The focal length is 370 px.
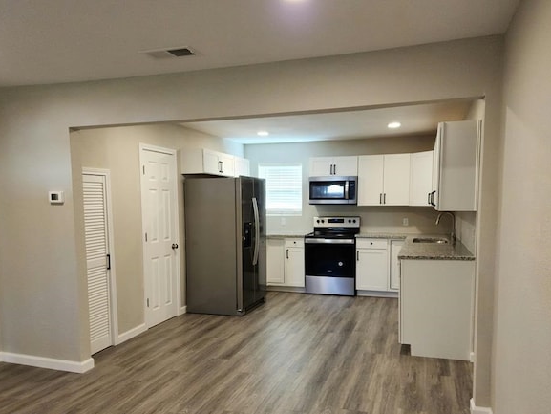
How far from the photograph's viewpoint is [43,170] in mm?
3327

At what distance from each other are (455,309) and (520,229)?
6.03 feet

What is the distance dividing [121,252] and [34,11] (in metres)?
2.59

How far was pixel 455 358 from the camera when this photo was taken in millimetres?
3440

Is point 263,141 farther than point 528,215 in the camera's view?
Yes

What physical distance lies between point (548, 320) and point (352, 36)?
1.78 m

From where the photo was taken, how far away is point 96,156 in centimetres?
371

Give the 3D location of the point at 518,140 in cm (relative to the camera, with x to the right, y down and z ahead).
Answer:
(123, -34, 189)

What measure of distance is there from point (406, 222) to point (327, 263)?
1434mm

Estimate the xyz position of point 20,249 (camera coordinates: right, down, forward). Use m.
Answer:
(-2.33, 0.38, 3.45)

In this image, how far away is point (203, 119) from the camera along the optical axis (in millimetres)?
2947

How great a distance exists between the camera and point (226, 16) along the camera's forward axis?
1.99m

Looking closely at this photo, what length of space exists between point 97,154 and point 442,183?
3210 mm

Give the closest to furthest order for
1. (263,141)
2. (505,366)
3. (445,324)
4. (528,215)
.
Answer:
(528,215), (505,366), (445,324), (263,141)

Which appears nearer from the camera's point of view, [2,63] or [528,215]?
[528,215]

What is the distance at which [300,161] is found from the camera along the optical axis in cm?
645

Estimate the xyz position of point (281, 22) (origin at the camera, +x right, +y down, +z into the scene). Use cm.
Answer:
(3, -101, 206)

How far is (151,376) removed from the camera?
3.26 metres

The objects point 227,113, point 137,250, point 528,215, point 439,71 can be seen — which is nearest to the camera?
point 528,215

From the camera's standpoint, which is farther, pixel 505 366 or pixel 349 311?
pixel 349 311

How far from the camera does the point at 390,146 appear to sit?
19.5 ft

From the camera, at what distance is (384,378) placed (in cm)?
314

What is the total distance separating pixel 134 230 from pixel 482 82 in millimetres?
3571
